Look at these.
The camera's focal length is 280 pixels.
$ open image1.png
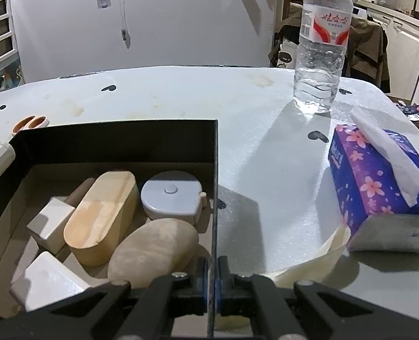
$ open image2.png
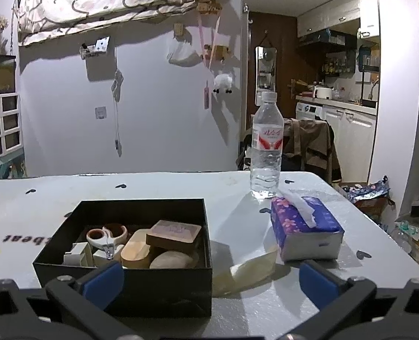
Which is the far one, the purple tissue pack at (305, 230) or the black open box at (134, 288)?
The purple tissue pack.

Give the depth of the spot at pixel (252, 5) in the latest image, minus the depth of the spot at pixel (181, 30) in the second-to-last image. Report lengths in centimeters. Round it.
181 cm.

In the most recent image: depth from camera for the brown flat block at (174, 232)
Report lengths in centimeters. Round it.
37 cm.

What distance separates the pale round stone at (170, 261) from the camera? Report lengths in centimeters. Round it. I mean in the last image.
32 cm.

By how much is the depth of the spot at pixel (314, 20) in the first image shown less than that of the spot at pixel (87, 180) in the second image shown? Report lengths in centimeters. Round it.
40 cm.

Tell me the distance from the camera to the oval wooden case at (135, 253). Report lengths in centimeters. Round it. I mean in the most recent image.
35 cm.

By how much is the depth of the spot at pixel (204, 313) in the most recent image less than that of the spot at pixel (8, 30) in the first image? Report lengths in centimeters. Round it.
61 cm.

